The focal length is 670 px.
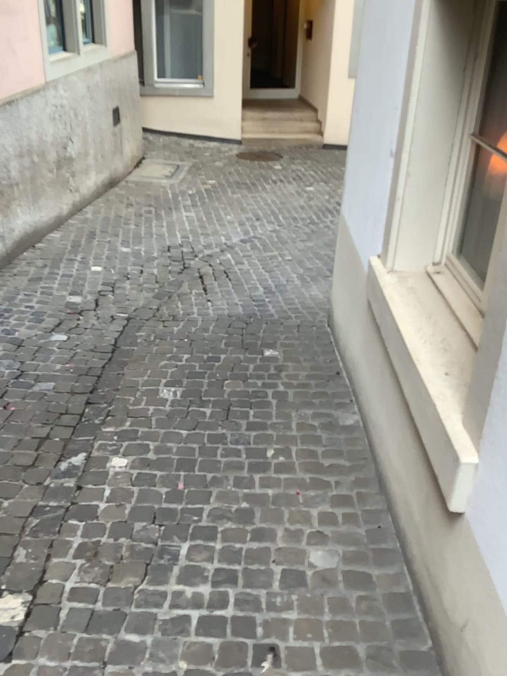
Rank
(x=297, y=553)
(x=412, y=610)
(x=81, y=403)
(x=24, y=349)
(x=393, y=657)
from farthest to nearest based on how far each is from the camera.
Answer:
(x=24, y=349) > (x=81, y=403) > (x=297, y=553) > (x=412, y=610) > (x=393, y=657)

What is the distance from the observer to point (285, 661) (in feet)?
6.12

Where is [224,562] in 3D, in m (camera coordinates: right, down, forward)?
(-0.09, 0.73, 2.22)

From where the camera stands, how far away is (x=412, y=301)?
93.7 inches

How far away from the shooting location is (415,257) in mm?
2619

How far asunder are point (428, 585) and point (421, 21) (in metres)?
1.80

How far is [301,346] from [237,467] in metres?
1.25

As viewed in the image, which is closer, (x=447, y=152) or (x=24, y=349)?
(x=447, y=152)

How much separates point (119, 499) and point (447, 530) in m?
1.25

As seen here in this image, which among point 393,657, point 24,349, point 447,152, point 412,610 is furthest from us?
point 24,349

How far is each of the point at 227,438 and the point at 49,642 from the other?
1.21 meters

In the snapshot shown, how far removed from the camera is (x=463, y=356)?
77.0 inches

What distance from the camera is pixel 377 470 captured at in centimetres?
268

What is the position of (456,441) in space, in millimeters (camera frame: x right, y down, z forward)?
(496, 254, 1673)

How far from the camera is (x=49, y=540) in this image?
90.8 inches

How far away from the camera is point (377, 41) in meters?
2.78

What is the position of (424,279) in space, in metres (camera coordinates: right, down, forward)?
(0.63, -0.22, 2.51)

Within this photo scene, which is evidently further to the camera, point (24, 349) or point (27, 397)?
point (24, 349)

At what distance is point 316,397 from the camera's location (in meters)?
3.29

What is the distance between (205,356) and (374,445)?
1.31 m

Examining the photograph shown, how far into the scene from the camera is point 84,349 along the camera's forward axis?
3.77 m

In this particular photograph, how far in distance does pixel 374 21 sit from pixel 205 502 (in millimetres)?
2055

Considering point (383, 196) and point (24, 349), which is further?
point (24, 349)
